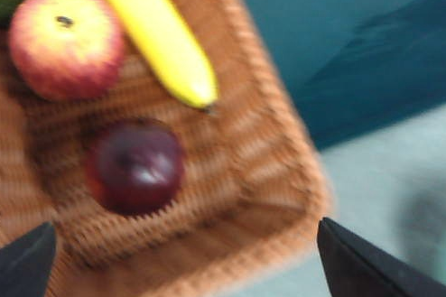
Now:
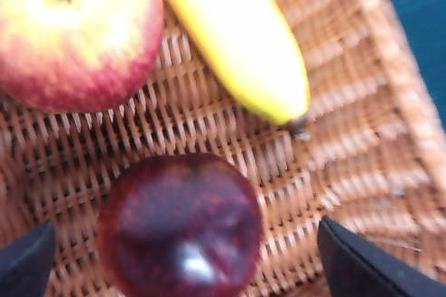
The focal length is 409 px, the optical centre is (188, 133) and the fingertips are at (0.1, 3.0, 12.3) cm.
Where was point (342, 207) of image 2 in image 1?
[244, 167]
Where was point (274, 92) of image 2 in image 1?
[191, 86]
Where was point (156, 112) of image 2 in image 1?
[122, 106]
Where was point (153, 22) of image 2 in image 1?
[117, 41]
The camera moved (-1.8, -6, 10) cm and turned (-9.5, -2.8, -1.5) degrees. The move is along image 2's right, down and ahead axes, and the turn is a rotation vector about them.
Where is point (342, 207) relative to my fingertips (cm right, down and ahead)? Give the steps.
Match in image 1: (244, 167)
Lens distortion: small
Corrected for the turn = (244, 167) rotated by (9.5, 2.8, 1.5) degrees = (265, 101)
Disparity in y = 101 - 207 = -106 px
Pixels from centre = 101 - 133 = -32 px
Depth = (focal length * move down - pixels from centre * move ahead) / disparity = (409 * (-6) - (-32) * 10) / (-106) = (-2454 - (-320)) / (-106) = -2134 / (-106) = 20.1 cm
Right of the camera = (x - centre x) * depth / focal length = (342 - 188) * 20.1 / 409 = 7.6 cm
Down from the camera = (y - centre y) * depth / focal length = (207 - 133) * 20.1 / 409 = 3.6 cm
Offset = (right, down, depth) - fingertips = (7.6, 3.6, 20.1) - (0.1, 3.0, 12.3) = (7.5, 0.6, 7.8) cm
Would closing now pinch that exact spot? no
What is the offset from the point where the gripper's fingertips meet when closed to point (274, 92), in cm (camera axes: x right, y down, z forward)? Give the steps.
Match in image 1: (191, 86)
Lens distortion: small
Corrected for the turn = (191, 86) rotated by (9.5, 2.8, 1.5) degrees = (214, 16)
Disparity in y = 16 - 92 = -76 px
Pixels from centre = 16 - 133 = -117 px
Depth = (focal length * move down - pixels from centre * move ahead) / disparity = (409 * (-6) - (-117) * 10) / (-76) = (-2454 - (-1170)) / (-76) = -1284 / (-76) = 16.9 cm
Right of the camera = (x - centre x) * depth / focal length = (274 - 188) * 16.9 / 409 = 3.6 cm
Down from the camera = (y - centre y) * depth / focal length = (92 - 133) * 16.9 / 409 = -1.7 cm
Offset = (right, down, depth) - fingertips = (3.6, -1.7, 16.9) - (0.1, 3.0, 12.3) = (3.5, -4.7, 4.6) cm
Would closing now pinch that exact spot? no
